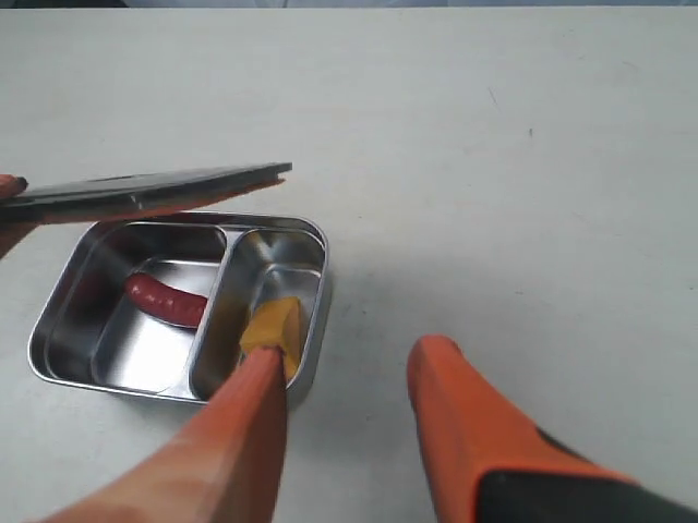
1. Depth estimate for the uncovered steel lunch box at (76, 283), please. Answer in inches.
Roughly 17.0 inches.
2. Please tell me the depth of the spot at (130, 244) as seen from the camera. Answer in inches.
Its depth is about 18.6 inches.
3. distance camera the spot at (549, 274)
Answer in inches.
About 16.6 inches from the camera.
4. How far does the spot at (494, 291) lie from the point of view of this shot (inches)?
The spot at (494, 291) sits about 16.7 inches away.
